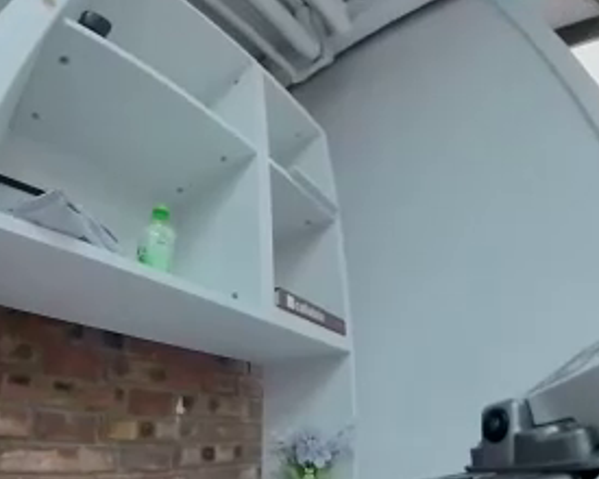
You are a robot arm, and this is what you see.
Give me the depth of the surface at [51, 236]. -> approximately 24.6cm
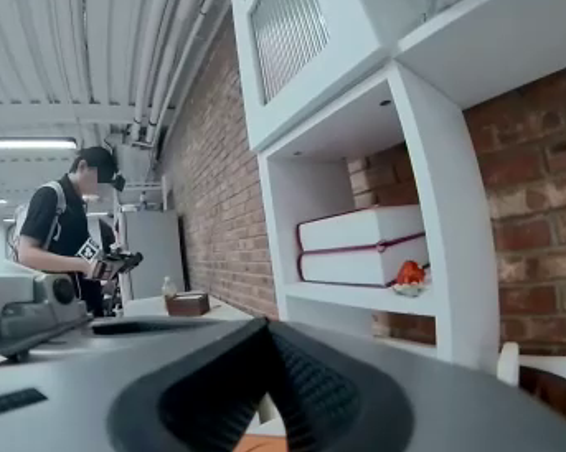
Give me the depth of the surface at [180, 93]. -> approximately 215.2cm
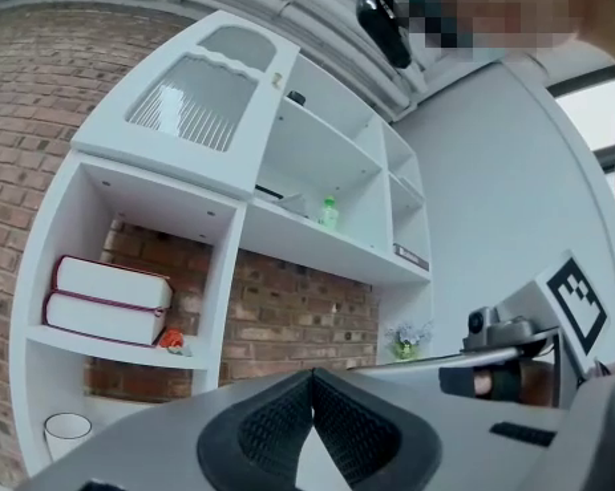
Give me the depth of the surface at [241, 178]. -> approximately 30.5cm
